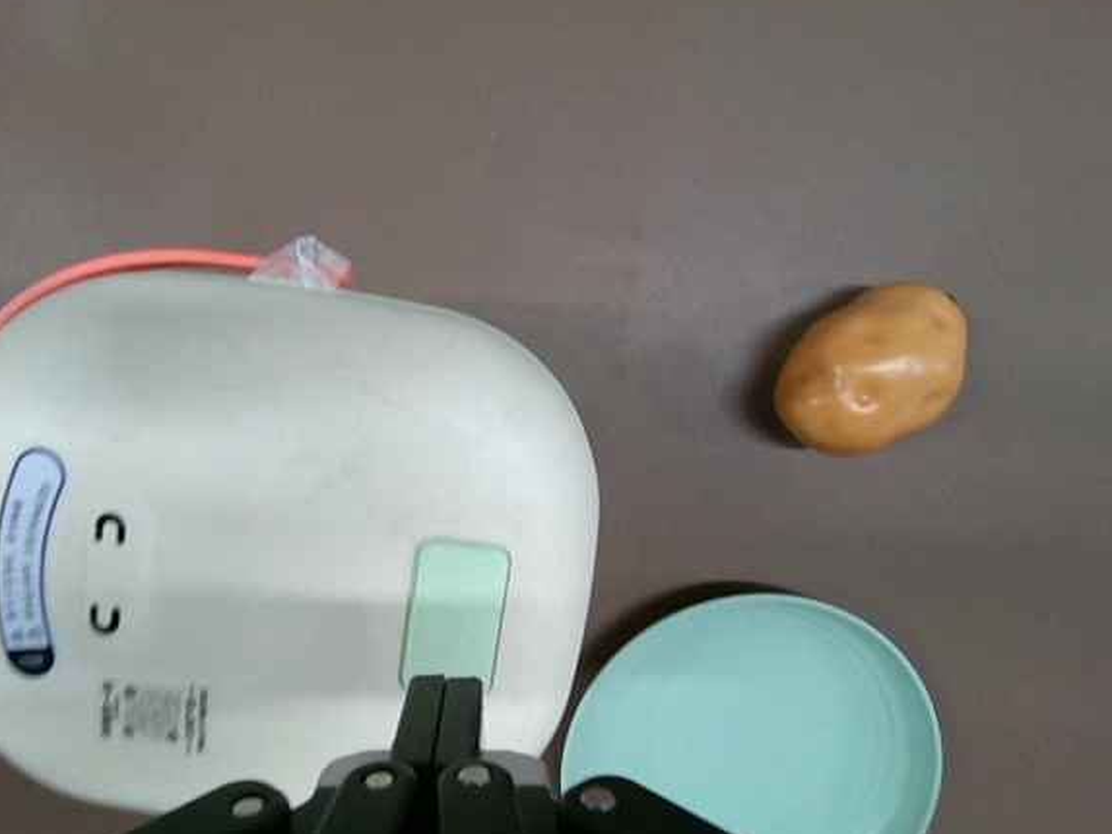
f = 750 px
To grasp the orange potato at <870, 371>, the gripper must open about 8.8 cm.
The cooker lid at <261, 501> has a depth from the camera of 19.6 cm.
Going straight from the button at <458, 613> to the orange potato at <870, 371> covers 22.6 cm.
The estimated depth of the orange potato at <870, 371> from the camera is 32.4 cm.
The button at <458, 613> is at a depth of 20.2 cm.
